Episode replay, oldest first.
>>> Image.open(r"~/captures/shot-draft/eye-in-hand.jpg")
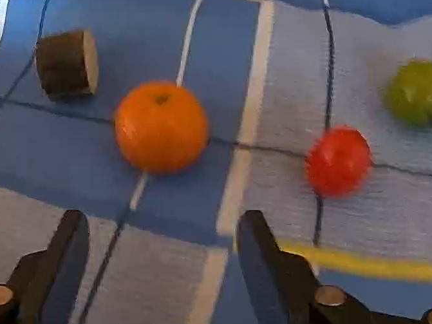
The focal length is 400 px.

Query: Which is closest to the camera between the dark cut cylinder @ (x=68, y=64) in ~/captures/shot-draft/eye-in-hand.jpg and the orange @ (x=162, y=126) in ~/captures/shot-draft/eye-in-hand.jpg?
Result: the orange
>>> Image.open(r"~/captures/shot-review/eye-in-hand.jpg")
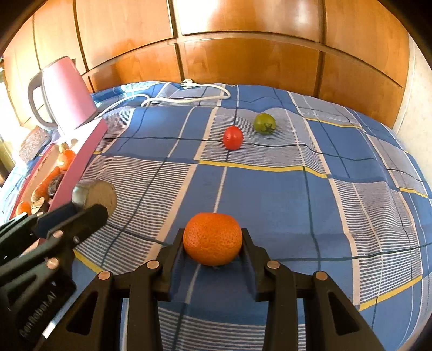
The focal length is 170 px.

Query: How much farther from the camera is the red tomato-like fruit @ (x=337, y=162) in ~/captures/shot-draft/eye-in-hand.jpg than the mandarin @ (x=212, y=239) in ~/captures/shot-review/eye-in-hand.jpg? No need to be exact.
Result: 5cm
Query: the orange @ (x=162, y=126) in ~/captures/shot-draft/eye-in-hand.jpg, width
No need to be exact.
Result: roughly 4cm
